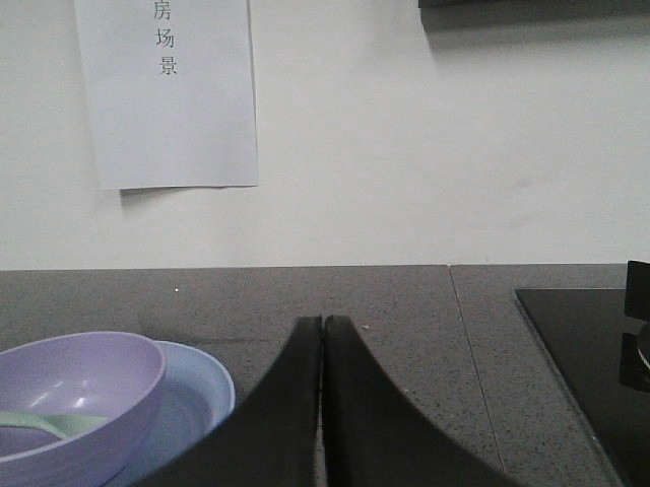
<question>Distance from camera to the surface at (120, 150): does it exceed 80 cm? Return a boolean.</question>
<answer>false</answer>
<question>Is the surface at (54, 111) or the surface at (567, 275) the nearer one?</question>
<answer>surface at (567, 275)</answer>
<question>Is the surface at (16, 410) in excess of 80 cm from the lens? Return a boolean.</question>
<answer>false</answer>
<question>What's the depth of the surface at (215, 80) in this frame? Give it in centimetres.</question>
<answer>63.4</answer>
<question>the surface at (467, 343) or the surface at (175, 194) nearer to camera</question>
<answer>surface at (467, 343)</answer>
<question>Could you tell me how far apart the surface at (54, 111) and the surface at (467, 343) really are? Give it in centimetres.</question>
<answer>60.2</answer>
